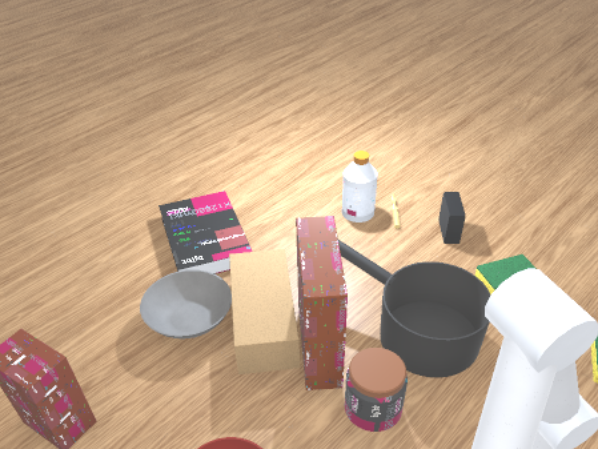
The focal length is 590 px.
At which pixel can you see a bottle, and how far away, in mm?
(358, 189), 1170 mm

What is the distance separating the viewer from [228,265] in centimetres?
111.1

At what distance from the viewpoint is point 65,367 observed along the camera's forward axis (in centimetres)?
77.0

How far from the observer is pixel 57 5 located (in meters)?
2.231

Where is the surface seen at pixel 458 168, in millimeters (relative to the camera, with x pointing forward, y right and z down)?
(1363, 363, -125)

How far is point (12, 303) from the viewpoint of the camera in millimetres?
1061

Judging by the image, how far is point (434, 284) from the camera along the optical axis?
3.311ft

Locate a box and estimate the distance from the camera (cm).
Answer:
(41, 388), 74.5 cm

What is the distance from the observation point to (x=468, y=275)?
0.963 m

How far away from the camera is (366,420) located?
0.819 m

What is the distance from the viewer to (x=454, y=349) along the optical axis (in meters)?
0.869

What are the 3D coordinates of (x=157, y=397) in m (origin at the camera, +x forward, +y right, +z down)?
(0.894, -0.220, 0.269)
